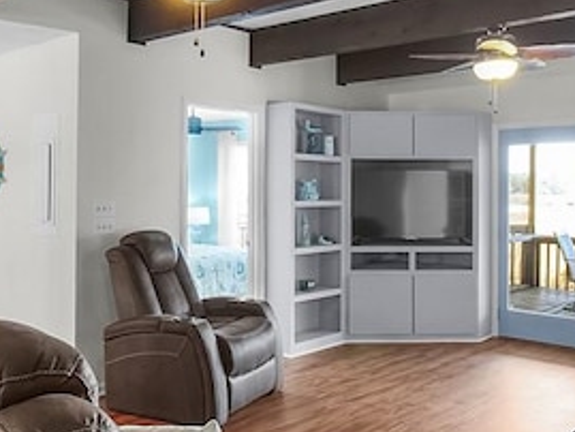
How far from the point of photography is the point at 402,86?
7.42m

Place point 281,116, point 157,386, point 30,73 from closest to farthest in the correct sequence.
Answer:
point 157,386, point 30,73, point 281,116

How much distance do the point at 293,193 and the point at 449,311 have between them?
1974 mm

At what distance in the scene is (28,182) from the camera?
511 cm

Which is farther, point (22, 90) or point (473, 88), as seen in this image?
point (473, 88)

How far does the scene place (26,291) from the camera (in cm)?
519

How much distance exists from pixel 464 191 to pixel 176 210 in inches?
117

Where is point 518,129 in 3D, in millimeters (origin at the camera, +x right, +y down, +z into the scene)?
(2292, -866, 6799)

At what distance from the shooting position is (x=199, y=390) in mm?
4126

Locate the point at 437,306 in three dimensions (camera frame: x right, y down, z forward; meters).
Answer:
(1.46, 0.88, 6.75)

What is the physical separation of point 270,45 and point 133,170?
1685mm

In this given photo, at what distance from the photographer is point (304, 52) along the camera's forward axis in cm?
560

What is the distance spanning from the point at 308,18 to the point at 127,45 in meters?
1.50

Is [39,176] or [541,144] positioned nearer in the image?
[39,176]

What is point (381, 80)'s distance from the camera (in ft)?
22.6

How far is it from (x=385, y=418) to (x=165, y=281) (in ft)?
5.77

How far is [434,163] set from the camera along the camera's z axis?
22.3ft

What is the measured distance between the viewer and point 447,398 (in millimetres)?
4840

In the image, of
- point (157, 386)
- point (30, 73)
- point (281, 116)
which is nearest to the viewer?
point (157, 386)

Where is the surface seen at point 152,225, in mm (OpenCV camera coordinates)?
(-1028, 68, 5242)

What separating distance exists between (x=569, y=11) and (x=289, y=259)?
10.1 ft

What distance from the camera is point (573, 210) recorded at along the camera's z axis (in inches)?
258

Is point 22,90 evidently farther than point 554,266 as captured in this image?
No
